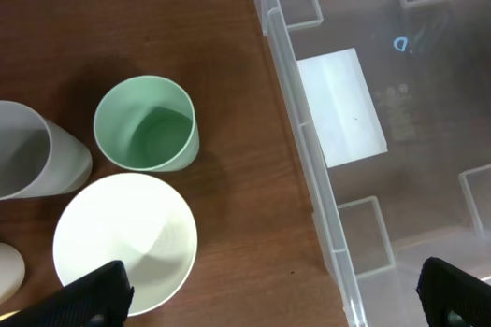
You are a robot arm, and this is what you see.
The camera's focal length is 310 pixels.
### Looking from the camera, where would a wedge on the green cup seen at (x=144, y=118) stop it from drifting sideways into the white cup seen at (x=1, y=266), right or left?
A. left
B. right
A. left

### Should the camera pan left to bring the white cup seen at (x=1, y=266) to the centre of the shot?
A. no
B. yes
B. yes

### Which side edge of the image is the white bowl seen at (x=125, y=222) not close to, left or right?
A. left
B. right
B. right

